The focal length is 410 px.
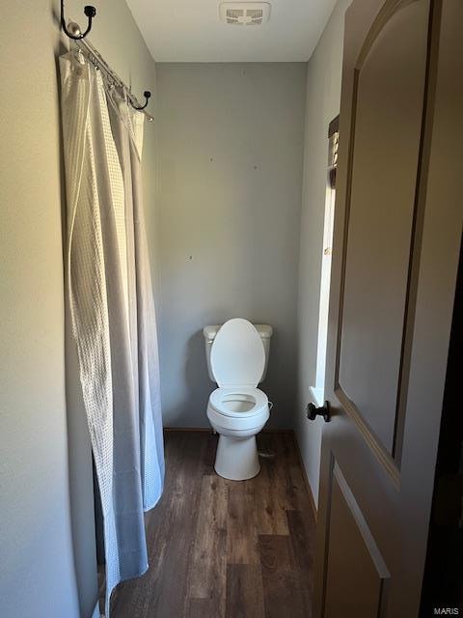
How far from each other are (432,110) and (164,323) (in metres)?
2.37

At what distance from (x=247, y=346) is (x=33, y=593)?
1764 millimetres

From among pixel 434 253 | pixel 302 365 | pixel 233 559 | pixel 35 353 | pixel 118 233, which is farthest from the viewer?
pixel 302 365

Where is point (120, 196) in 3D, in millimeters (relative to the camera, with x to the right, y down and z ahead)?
(-402, -406, 1467)

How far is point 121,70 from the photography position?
1797 millimetres

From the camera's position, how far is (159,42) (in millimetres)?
2242

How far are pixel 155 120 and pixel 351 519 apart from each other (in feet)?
7.98

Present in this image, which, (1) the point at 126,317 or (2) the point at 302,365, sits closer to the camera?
(1) the point at 126,317

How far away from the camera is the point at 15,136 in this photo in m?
0.93

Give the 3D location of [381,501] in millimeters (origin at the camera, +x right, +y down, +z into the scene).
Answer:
(285, 365, 771)

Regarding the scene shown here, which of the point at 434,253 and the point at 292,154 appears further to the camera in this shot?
the point at 292,154

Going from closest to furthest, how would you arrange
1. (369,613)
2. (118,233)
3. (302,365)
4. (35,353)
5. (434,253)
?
(434,253), (369,613), (35,353), (118,233), (302,365)

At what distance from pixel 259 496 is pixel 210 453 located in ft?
1.75

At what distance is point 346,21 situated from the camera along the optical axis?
3.54 feet

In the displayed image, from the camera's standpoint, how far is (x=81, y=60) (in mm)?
1200

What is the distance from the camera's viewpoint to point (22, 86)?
950 mm

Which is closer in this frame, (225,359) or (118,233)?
(118,233)

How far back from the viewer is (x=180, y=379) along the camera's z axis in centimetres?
289

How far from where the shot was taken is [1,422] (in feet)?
2.94

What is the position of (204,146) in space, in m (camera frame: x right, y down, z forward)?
(-0.17, -1.05, 2.62)

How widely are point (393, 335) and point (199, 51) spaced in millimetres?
2280

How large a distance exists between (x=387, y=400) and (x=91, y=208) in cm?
97

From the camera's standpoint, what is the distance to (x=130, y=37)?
194 cm
